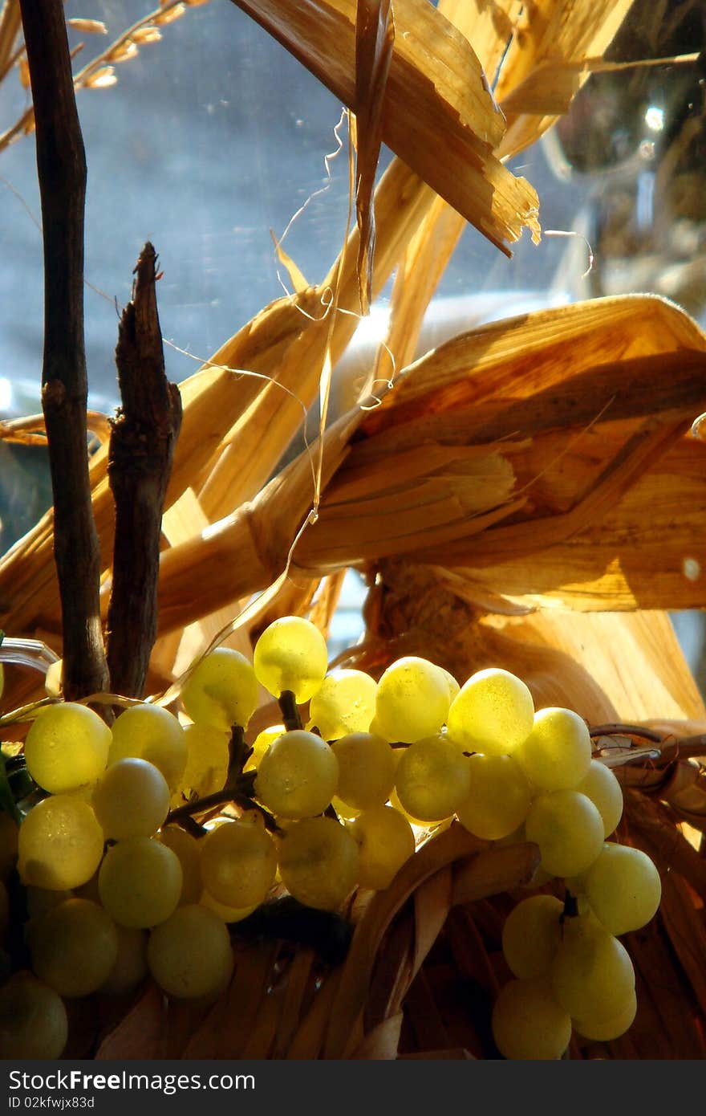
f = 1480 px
1. Please report the distance between the lens and the green grape at (x=591, y=971). In centimeters, please.
30.5 centimeters
2. Give me the direct distance from the brown wooden branch at (x=137, y=481) to the green grape at (x=591, y=971). In centimeters, please.
14.1 centimeters
3. Camera distance of the brown wooden branch at (x=137, y=481) in centimeters?
32.2 centimeters
4. Report the depth value at pixel (x=75, y=378). In centimeters, please.
31.4 centimeters
5. Along the viewing direction, how far away is pixel (x=71, y=526) in centimeters?
31.7 centimeters
6. What is the true 3D distance from pixel (x=75, y=378) to pixel (x=655, y=814) in centimeters?
18.6 centimeters
7. Camera-to-pixel (x=655, y=814) range in centimeters?
38.4 centimeters
